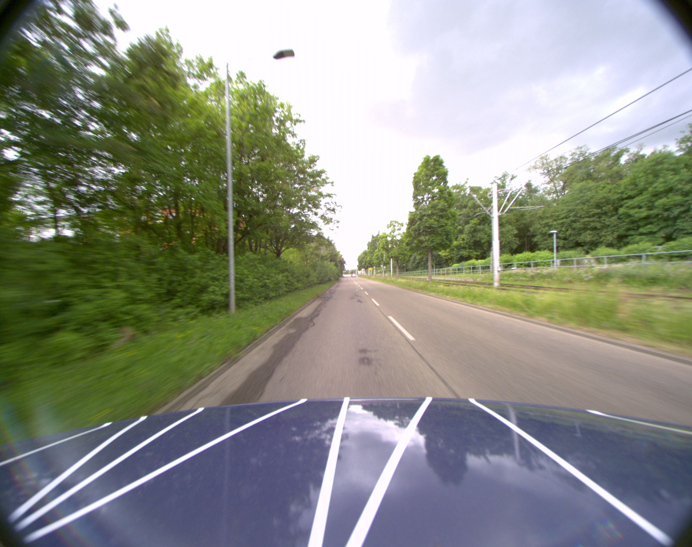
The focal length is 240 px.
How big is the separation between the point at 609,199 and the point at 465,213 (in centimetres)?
1885

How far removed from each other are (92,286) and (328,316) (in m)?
6.63

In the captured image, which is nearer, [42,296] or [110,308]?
[42,296]

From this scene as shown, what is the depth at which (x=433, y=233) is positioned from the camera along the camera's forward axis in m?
17.0

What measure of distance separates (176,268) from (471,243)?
4562 centimetres

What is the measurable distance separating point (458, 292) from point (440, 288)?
3.12m

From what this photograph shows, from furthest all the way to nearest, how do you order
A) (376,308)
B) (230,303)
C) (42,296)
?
(376,308) > (230,303) > (42,296)

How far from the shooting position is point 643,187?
3203 cm

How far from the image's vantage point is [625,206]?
3310 centimetres

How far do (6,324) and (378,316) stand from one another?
8.42m

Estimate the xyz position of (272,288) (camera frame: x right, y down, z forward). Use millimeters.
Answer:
(-3484, 558, 11307)

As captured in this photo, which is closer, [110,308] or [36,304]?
[36,304]

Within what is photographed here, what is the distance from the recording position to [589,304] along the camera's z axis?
5.86m

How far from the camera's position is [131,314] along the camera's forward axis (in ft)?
17.0

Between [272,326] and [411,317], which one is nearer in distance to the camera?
[272,326]

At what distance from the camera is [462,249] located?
4559 centimetres

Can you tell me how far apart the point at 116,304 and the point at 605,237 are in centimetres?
5236

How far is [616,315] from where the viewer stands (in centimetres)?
548

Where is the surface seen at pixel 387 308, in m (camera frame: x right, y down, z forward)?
(1.89, 1.51, 11.51)

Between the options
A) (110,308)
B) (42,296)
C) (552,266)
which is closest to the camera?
(42,296)

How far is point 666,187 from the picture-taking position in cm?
3030

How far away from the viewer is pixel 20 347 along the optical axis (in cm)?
314

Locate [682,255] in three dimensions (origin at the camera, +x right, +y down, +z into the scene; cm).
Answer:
(2036, -127, 1475)
